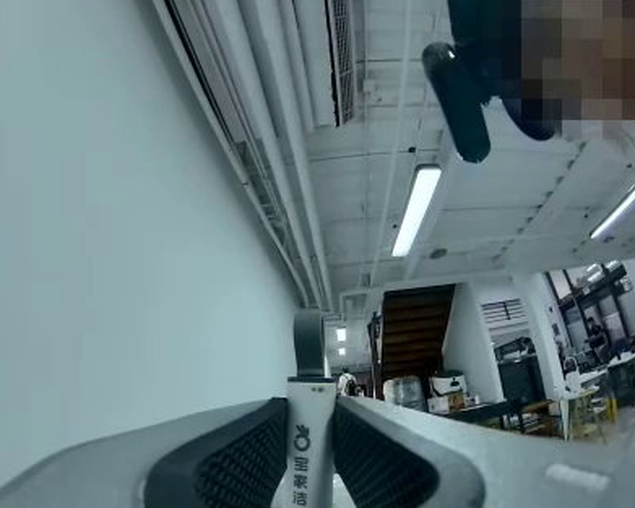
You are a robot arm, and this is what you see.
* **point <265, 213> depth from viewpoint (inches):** 83.0
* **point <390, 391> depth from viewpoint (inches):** 143.7
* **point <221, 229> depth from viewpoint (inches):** 56.6
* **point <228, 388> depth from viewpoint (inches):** 45.6
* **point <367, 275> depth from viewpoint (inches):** 144.4
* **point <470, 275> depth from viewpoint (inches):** 138.2
